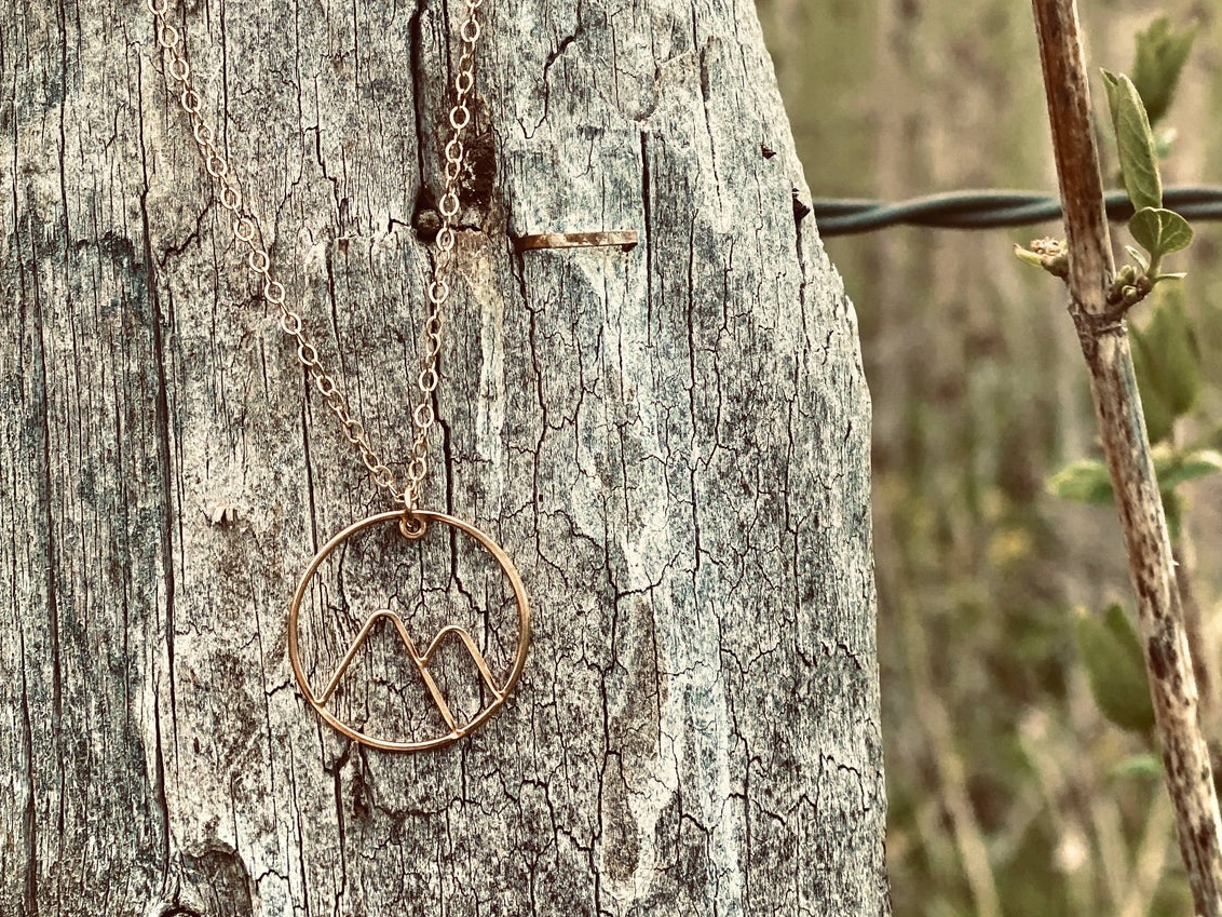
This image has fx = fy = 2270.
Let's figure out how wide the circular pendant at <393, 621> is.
About 2.6 centimetres, judging by the image.

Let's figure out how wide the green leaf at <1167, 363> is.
About 0.9 centimetres, judging by the image.

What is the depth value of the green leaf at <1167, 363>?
It's about 29.6 centimetres away.

